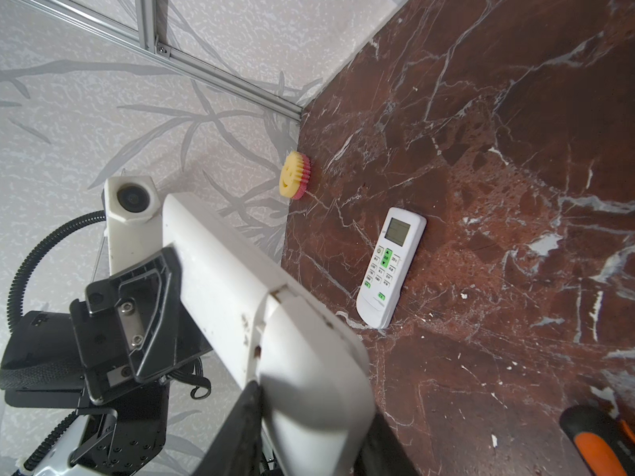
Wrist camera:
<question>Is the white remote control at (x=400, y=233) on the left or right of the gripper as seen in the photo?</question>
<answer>Right.</answer>
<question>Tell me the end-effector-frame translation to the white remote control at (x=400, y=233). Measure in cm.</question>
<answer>Right 12.6 centimeters, down 5.6 centimeters and forward 23.7 centimeters.</answer>
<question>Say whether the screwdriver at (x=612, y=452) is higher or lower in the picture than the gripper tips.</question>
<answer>Lower.</answer>
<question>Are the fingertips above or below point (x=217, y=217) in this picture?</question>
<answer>Below.</answer>
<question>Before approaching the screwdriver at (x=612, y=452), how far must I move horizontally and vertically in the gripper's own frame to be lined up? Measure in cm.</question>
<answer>Right 17.9 centimeters and down 8.3 centimeters.</answer>
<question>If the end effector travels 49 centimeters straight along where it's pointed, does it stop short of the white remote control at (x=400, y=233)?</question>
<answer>No.</answer>
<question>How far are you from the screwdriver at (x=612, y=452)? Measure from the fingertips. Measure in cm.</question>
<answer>About 19.9 centimeters.</answer>
